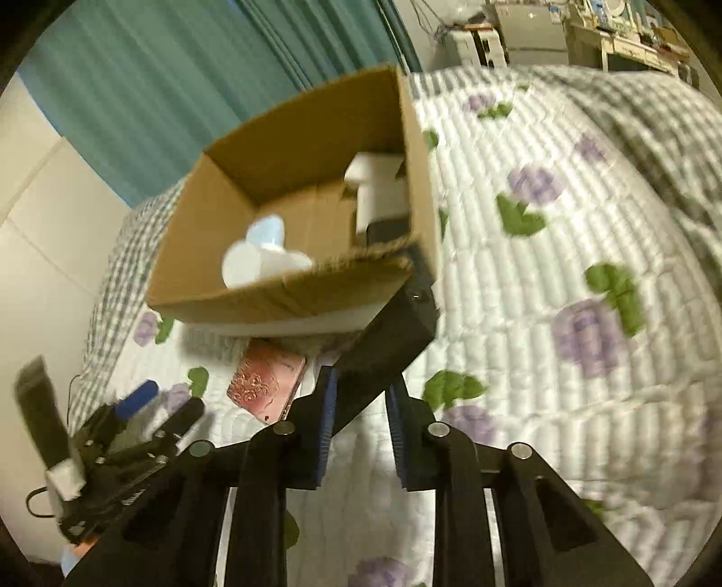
### Guess how far the spot at pixel x=379, y=405 is from the lens. Answer in a sentence.
The camera is separated from the spot at pixel x=379, y=405 by 18.5 centimetres.

### delta depth the spot at pixel x=272, y=132 vs the spot at pixel x=582, y=220? Answer in a sentence.
From the viewpoint, the spot at pixel x=272, y=132 is farther than the spot at pixel x=582, y=220 by approximately 9.2 centimetres.

### Range to the spot at pixel x=205, y=372? Answer in a sentence.
In this image, the depth of the spot at pixel x=205, y=372 is roughly 25.6 centimetres.

### Quick check: how far is the spot at pixel x=379, y=405 from the spot at pixel x=362, y=67? Answer in a sentence.
The spot at pixel x=379, y=405 and the spot at pixel x=362, y=67 are 215.4 centimetres apart.

### Compute the depth of the spot at pixel x=350, y=490 in camera coordinates. Answer in a sentence.
The spot at pixel x=350, y=490 is at a depth of 15.3 centimetres.

### What's the distance from my viewpoint to the spot at pixel x=362, y=67? Answer in a sentence.
The distance from the camera to the spot at pixel x=362, y=67 is 144.8 centimetres.

